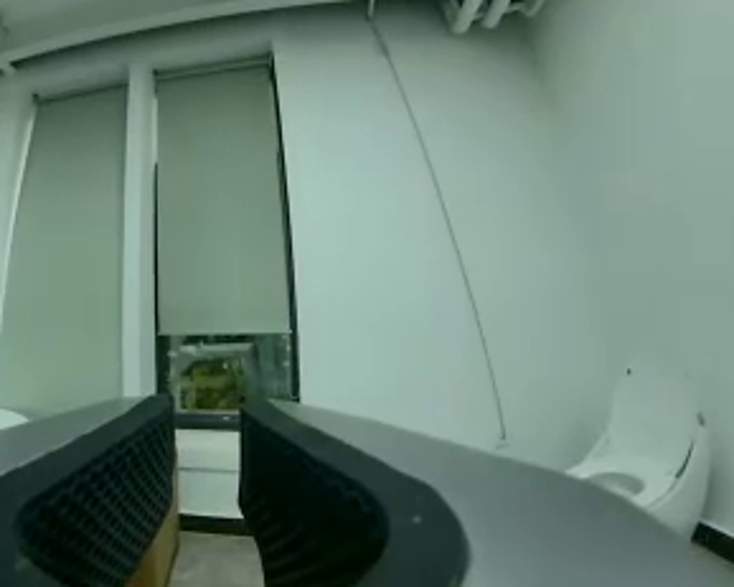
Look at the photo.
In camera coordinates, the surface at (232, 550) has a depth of 5.0 feet.
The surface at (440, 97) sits 6.3 feet from the camera.
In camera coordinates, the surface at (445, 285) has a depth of 6.2 feet.
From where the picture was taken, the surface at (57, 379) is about 5.2 feet away.
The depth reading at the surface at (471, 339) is 6.2 feet.
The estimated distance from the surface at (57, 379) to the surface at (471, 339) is 6.7 feet.
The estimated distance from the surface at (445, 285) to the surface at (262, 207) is 3.2 feet.
